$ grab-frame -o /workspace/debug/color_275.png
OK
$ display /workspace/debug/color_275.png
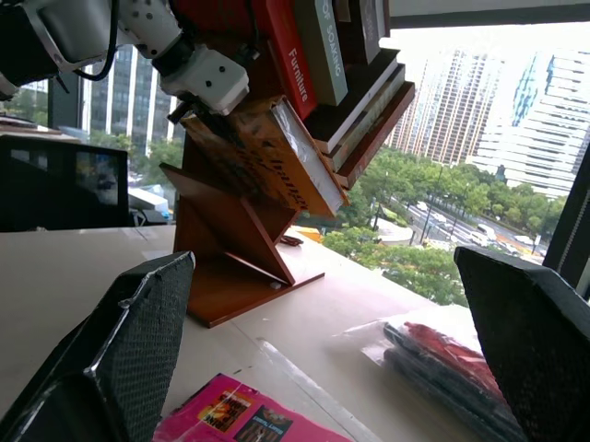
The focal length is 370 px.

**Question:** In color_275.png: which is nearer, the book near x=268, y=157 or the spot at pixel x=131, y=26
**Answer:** the spot at pixel x=131, y=26

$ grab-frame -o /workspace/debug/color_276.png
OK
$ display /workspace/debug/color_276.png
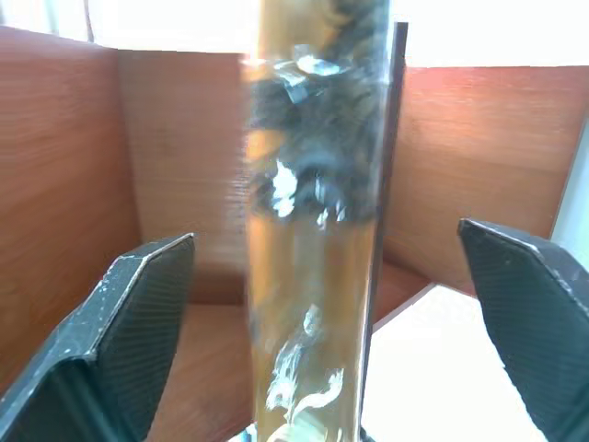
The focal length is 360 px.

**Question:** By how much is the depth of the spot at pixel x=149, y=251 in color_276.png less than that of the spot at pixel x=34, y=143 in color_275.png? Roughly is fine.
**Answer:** 79 centimeters

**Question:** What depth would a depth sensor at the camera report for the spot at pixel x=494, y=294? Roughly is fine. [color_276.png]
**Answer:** 9 centimeters

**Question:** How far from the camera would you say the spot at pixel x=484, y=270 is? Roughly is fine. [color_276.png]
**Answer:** 9 centimeters

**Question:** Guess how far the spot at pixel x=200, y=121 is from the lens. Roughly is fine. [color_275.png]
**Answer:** 41 centimeters

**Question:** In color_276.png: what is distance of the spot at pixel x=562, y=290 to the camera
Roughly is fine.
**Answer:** 7 centimeters

